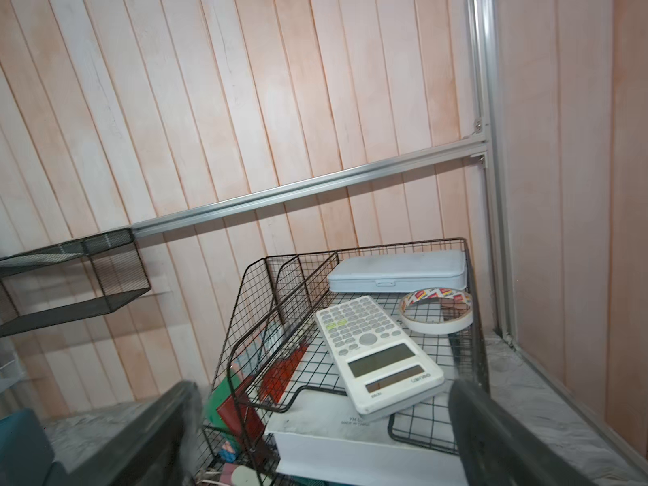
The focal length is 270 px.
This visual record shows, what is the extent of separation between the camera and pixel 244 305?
2.135 feet

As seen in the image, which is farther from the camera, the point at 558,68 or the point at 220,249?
the point at 220,249

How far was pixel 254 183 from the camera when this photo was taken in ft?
1.93

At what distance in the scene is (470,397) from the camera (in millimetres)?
85

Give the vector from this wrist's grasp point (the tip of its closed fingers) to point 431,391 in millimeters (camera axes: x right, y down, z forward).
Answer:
(87, 64, 127)

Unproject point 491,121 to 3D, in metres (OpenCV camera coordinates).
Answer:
(0.313, -0.212, 0.502)

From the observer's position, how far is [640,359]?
1.143 feet

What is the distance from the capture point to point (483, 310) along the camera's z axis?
61.1 centimetres

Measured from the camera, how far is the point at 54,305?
0.68 meters

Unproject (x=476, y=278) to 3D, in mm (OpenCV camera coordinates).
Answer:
(335, 71, 593)

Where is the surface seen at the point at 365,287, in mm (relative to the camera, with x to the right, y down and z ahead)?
(64, 63, 419)

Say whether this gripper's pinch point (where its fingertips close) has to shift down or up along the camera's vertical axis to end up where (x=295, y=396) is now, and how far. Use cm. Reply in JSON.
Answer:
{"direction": "down", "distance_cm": 9.7}

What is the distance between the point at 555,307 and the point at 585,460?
0.21 metres

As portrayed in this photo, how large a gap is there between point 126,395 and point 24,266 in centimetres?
37.8

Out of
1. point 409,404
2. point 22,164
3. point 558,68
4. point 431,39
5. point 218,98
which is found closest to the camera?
point 409,404

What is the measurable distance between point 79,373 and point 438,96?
1.07 m

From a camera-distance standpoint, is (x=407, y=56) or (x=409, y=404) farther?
(x=407, y=56)

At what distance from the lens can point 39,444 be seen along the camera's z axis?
327 millimetres

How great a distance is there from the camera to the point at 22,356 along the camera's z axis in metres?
0.73

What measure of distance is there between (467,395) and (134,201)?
72.6cm

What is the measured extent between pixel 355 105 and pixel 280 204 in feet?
0.80

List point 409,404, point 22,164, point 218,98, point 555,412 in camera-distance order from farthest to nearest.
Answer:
point 22,164 → point 218,98 → point 555,412 → point 409,404

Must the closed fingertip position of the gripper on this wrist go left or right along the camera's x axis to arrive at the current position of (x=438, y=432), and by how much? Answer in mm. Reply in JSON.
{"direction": "right", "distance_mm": 87}

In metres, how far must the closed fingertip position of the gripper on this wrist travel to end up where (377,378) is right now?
0.16

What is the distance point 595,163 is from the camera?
1.099 ft

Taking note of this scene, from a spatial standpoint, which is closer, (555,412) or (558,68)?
(558,68)

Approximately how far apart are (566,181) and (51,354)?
1169 mm
